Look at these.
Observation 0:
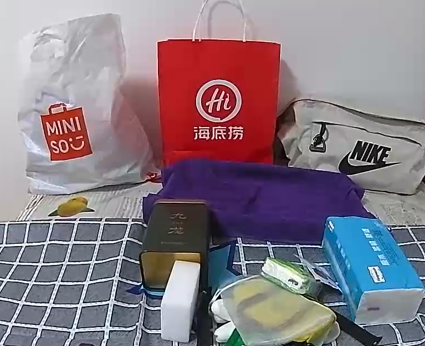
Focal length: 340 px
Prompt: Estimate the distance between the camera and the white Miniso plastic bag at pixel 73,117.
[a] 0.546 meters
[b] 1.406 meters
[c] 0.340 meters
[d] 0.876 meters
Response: [a] 0.546 meters

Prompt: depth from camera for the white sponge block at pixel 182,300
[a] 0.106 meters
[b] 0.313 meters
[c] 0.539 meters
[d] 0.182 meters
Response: [b] 0.313 meters

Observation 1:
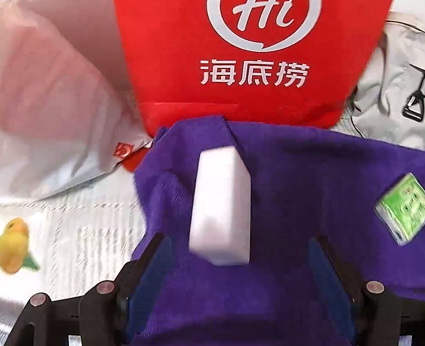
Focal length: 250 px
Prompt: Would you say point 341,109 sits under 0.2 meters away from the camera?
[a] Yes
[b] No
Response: [b] No

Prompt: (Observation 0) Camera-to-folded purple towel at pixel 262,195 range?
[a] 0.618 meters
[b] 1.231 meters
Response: [a] 0.618 meters

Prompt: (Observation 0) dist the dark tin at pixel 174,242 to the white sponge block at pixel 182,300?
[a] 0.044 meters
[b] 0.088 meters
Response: [b] 0.088 meters

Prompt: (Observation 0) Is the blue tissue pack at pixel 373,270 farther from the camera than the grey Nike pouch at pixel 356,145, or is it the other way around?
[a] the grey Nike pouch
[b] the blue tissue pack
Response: [a] the grey Nike pouch

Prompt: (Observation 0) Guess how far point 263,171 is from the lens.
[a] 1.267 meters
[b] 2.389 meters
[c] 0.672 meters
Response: [c] 0.672 meters

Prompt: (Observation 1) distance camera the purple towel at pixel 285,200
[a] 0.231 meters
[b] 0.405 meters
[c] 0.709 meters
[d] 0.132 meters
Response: [a] 0.231 meters

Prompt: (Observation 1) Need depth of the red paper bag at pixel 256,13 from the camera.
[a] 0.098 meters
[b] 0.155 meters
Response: [b] 0.155 meters

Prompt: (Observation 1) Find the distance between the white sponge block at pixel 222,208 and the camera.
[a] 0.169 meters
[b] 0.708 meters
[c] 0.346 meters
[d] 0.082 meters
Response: [a] 0.169 meters

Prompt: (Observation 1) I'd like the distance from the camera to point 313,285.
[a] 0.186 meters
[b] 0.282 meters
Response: [a] 0.186 meters

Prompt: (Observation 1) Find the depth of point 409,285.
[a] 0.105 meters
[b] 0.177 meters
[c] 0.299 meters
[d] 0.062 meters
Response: [b] 0.177 meters

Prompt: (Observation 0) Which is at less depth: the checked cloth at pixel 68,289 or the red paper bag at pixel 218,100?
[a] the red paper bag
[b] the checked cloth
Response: [b] the checked cloth

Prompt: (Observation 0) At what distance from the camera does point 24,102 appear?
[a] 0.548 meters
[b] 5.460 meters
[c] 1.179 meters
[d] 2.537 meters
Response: [a] 0.548 meters

